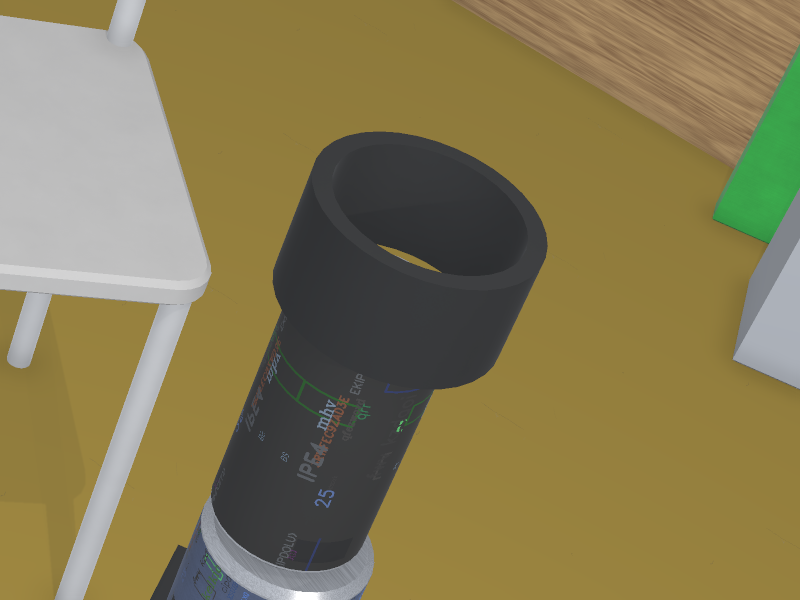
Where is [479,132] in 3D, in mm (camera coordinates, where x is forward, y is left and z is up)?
(3425, -119, 250)

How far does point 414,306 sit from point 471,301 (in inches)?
0.80

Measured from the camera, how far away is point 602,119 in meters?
3.578

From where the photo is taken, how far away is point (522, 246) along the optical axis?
2.786ft

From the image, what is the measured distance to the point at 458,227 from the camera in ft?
2.895

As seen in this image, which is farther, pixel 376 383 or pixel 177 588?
pixel 177 588

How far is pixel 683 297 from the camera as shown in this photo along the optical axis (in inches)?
128.53

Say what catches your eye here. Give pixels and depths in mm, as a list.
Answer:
- can [311,457]: 877 mm

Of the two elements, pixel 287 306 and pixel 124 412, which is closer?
pixel 287 306

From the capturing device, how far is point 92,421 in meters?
2.646

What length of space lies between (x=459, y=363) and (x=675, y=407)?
7.382 feet

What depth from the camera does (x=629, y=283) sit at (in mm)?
3246

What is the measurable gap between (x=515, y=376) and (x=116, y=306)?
533mm

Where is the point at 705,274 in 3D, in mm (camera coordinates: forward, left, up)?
(3331, -443, 37)

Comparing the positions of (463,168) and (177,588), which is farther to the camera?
(177,588)

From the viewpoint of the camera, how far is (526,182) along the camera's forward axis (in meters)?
3.361

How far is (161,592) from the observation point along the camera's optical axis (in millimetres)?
1140

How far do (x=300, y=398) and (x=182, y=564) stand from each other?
12.0cm
